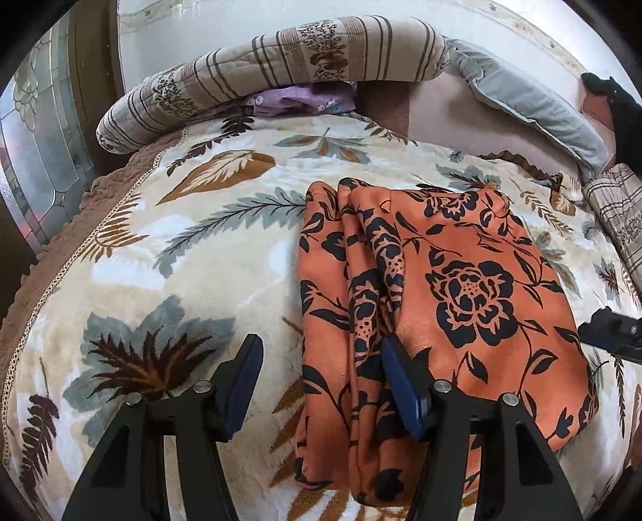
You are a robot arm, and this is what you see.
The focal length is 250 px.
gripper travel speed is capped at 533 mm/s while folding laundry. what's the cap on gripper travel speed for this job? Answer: 533 mm/s
The point at (425, 110) is how far from the camera (meters)? Roughly is fine. Just the number. Answer: 0.41
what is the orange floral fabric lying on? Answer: it's lying on a cream bedspread with a leaf pattern.
Who's farther from the camera here, the folded orange garment at (462, 281) or the point at (339, 451)? Answer: folded orange garment at (462, 281)
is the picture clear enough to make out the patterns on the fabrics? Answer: yes, it's well lit and sharp enough to see the printed patterns clearly.
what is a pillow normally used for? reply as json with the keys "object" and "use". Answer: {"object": "pillow", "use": "resting your head on while sleeping or lying down"}
In three-dimensional space, how far apart are the point at (218, 208) and the folded orange garment at (462, 281) (meters)? Roughly is fine. Just the number. Answer: 0.25
